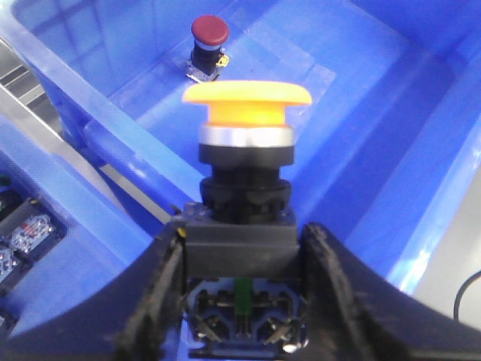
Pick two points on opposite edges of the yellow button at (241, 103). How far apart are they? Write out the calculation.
Real size: about 3.1 cm
Edge pixels: (205, 103), (308, 103)
Size in pixels = 308 - 205 = 103 px
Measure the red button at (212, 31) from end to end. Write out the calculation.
Real size: about 3.3 cm
Edge pixels: (194, 22), (226, 38)
Size in pixels = sqrt((226 - 194)^2 + (38 - 22)^2) = 36 px
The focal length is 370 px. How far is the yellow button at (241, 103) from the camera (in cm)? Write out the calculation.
Depth = focal length * real size / size in pixels = 370 * 3.1 / 103 = 11.1 cm
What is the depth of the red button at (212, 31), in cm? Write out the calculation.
Depth = focal length * real size / size in pixels = 370 * 3.3 / 36 = 33.9 cm
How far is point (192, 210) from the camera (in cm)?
11.5
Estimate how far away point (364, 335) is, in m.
0.061
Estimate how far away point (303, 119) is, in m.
0.441
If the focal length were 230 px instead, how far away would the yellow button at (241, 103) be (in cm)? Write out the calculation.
Depth = focal length * real size / size in pixels = 230 * 3.1 / 103 = 6.9 cm
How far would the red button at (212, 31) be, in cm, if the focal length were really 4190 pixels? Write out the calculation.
Depth = focal length * real size / size in pixels = 4190 * 3.3 / 36 = 384.1 cm
